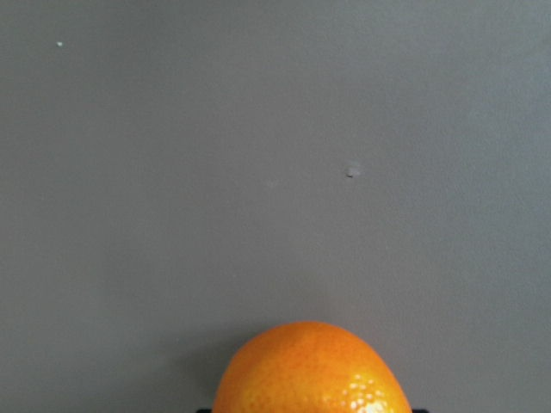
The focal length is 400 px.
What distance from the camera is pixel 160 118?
0.581 ft

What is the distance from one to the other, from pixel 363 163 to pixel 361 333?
7.3cm

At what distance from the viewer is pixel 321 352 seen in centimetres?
14.2

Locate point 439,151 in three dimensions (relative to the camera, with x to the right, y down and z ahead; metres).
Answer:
(0.069, -0.023, 0.169)

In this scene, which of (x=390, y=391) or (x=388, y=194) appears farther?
(x=388, y=194)

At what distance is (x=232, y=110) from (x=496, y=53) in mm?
114

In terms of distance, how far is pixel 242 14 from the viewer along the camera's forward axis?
0.174 meters

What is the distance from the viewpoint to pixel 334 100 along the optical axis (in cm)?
17.2

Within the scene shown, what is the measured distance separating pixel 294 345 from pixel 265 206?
0.196 ft

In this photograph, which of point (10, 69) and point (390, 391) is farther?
point (10, 69)

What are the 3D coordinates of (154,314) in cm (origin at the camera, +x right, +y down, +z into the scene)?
(-5.5, 4.9, 17.9)

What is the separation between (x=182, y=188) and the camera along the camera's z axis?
0.177 meters

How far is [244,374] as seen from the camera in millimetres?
145

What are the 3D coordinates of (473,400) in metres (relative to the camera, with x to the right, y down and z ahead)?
(0.084, 0.084, 0.170)

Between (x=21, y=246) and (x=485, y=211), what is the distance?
0.207m

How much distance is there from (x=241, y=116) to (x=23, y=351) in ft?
0.485

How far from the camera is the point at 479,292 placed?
0.554ft

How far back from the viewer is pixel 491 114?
0.167 m

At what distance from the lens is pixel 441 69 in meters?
0.168

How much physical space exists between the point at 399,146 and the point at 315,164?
36mm
